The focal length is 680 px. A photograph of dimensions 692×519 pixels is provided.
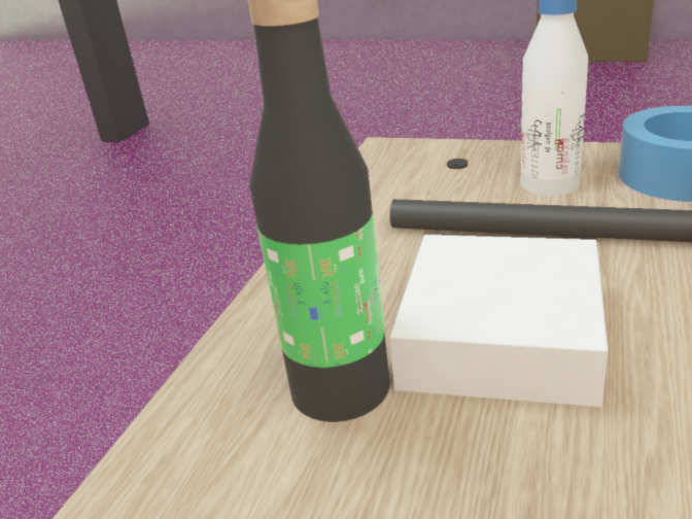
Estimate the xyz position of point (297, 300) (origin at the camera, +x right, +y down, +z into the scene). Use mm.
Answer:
(-25, 21, 348)

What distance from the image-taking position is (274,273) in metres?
0.35

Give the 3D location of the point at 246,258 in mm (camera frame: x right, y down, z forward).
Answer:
(-275, -1, 1908)

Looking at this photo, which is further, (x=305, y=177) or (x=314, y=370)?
(x=314, y=370)

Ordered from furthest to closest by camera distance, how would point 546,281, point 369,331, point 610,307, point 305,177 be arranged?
point 610,307
point 546,281
point 369,331
point 305,177

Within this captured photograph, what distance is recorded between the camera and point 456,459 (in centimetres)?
35.1

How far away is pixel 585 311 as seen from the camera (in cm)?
38.0

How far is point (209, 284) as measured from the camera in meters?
1.81

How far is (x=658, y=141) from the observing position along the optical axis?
0.56 meters

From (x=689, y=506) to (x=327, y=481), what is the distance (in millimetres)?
174

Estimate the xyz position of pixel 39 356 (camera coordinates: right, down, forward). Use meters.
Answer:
(-0.704, 0.224, 1.611)

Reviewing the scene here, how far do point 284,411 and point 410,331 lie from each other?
0.09 metres

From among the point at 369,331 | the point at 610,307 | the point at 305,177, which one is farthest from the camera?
the point at 610,307

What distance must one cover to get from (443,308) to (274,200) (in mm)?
133

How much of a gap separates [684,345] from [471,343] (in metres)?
0.14

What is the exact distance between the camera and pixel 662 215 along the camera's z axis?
1.641 feet

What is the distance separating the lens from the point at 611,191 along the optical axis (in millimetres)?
598

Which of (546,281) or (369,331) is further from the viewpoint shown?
(546,281)

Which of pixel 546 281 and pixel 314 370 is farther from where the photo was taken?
pixel 546 281

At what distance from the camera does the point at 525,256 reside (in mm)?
439

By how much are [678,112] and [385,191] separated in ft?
0.93

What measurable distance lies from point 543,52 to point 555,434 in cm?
33.0

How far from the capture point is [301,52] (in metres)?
0.30
